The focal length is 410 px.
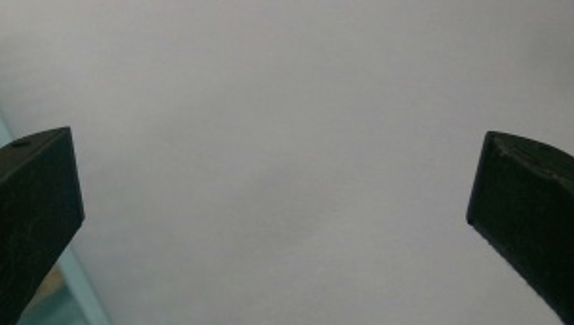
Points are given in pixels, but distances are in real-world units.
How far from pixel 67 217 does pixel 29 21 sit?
29.8cm

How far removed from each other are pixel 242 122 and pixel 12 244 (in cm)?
21.2

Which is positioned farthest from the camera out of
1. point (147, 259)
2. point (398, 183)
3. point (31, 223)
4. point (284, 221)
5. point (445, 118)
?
point (445, 118)

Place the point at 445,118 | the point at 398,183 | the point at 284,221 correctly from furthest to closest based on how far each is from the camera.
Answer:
the point at 445,118, the point at 398,183, the point at 284,221

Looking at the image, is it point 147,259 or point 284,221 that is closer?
point 147,259

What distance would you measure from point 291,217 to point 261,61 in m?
0.126

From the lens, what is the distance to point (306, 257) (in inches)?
9.05

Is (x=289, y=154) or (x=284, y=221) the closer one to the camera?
(x=284, y=221)

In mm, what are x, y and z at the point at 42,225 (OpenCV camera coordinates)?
(-47, 12, 75)

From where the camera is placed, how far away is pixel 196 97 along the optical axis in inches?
11.04

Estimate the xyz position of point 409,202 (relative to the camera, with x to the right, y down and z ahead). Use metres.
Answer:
(0.073, 0.024, 0.256)

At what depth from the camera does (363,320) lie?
0.709 feet

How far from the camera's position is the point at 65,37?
0.299m

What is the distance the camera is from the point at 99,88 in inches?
10.87

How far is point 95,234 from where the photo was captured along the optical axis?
0.724 feet

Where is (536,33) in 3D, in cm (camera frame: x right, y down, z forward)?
(20.1, -10.5, 35.0)

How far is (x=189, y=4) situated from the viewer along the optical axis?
1.088 ft

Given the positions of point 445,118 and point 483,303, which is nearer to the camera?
point 483,303

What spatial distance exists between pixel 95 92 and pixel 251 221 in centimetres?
14.4

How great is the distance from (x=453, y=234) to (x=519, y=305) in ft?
0.153

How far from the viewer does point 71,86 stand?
27.4cm

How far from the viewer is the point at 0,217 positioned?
6.4cm

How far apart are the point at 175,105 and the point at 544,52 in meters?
0.287
